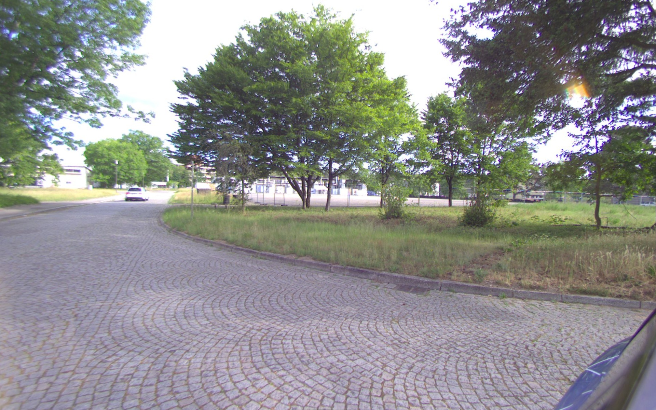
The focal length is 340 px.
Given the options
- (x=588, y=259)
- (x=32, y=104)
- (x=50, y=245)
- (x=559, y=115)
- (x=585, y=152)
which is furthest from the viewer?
(x=32, y=104)

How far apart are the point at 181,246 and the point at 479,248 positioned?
7.59 metres

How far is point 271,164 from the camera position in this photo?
19.8 metres

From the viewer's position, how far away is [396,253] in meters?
7.13

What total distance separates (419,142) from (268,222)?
586 inches

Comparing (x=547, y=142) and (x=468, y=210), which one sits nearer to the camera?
(x=468, y=210)

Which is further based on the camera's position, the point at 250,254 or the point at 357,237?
the point at 357,237

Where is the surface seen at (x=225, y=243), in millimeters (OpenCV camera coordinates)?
(-2669, 1100, 9242)

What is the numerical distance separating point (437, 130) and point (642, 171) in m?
17.6

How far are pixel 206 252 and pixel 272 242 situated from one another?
1.64m

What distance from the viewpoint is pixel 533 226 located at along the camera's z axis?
37.6ft

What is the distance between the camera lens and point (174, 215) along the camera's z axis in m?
14.7

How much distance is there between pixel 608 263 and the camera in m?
5.99

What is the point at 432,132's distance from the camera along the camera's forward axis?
25443 mm

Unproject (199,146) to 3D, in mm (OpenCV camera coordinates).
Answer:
(-6597, -2819, 18067)

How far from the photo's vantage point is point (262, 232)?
944cm

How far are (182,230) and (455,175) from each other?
2337cm

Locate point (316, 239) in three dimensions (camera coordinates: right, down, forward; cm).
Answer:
(-18, 98, 897)

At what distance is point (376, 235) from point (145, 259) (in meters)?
5.35

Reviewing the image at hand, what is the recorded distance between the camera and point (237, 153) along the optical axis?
56.1 ft

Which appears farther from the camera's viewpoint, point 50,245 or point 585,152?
point 585,152

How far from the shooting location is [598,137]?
36.9 feet

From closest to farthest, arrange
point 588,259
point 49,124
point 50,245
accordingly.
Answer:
point 588,259, point 50,245, point 49,124
